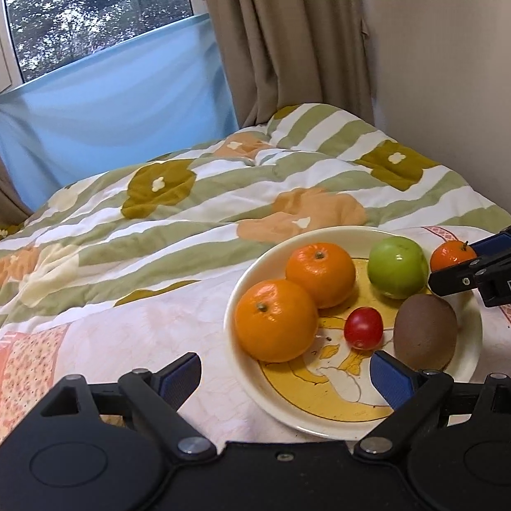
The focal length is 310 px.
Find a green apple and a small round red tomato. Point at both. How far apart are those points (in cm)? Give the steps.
Green apple: pixel (397, 269), depth ≈ 23.5 cm
Small round red tomato: pixel (363, 329), depth ≈ 22.0 cm
Gap in the image plane ≈ 5.5 cm
Depth gap = 23.5 - 22.0 = 1.5 cm
Total distance = √(gap in the image plane² + depth gap²) = √(5.5² + 1.5²) = 5.7 cm
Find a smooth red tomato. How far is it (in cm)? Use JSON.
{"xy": [452, 252], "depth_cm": 19.8}
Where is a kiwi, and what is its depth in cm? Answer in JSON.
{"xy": [425, 323], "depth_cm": 20.1}
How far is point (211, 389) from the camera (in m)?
0.232
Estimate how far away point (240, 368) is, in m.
0.205
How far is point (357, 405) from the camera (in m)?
0.202
